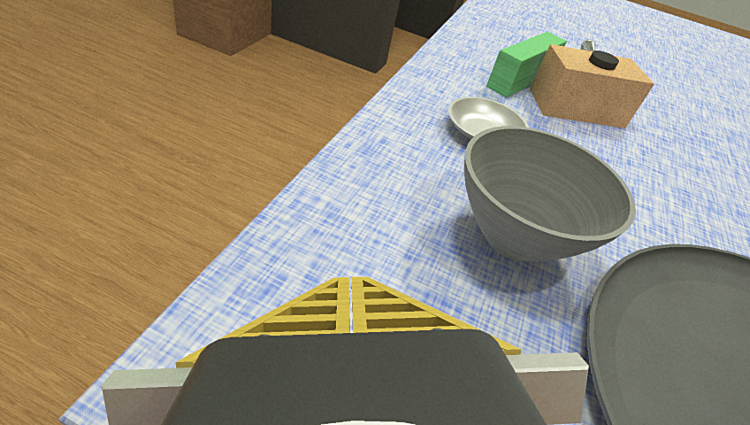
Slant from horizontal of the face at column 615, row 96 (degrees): 90
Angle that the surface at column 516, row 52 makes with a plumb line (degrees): 88
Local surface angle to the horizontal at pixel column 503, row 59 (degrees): 90
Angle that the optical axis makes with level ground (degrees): 43
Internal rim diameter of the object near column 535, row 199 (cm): 11
